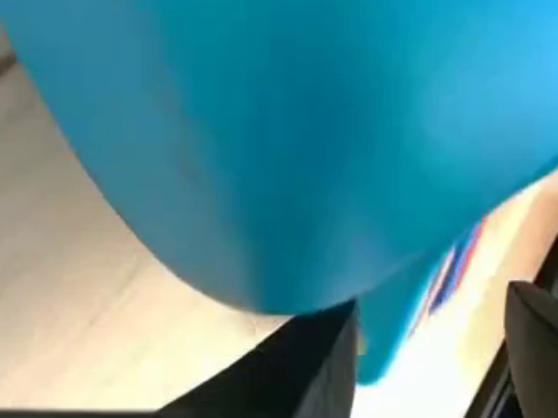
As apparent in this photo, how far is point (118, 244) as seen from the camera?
0.115 meters

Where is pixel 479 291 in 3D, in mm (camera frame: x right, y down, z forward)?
(87, 36, 224)

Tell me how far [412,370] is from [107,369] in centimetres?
12.4

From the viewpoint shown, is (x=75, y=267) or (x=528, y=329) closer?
(x=528, y=329)

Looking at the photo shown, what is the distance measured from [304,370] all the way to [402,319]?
0.064 m

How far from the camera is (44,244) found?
0.347 feet

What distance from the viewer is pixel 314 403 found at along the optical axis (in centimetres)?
6.7

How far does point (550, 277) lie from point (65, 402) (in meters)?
0.239

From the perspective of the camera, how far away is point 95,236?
4.39 inches

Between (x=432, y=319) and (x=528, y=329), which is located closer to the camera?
(x=528, y=329)

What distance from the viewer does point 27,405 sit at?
0.111m

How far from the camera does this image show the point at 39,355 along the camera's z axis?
0.361 feet

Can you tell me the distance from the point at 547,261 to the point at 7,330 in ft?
0.822

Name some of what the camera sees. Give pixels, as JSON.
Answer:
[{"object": "blue cup", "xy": [326, 87]}]

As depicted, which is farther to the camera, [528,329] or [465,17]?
[528,329]

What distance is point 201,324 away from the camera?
5.24 inches

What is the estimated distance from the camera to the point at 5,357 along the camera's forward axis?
10.6cm

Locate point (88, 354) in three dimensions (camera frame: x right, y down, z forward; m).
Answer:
(-0.037, 0.029, 0.116)
